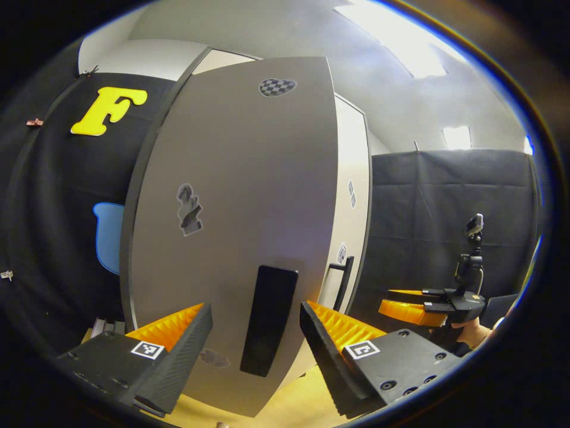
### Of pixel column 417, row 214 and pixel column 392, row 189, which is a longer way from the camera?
pixel column 392, row 189

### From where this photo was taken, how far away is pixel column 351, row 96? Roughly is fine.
151 centimetres

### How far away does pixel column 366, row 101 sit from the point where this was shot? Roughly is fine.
152 centimetres

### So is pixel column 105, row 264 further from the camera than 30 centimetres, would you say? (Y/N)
Y

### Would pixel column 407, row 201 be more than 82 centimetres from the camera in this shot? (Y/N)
Y

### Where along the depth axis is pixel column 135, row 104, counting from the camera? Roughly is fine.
49 centimetres

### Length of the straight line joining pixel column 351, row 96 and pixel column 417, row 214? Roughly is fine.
145 centimetres

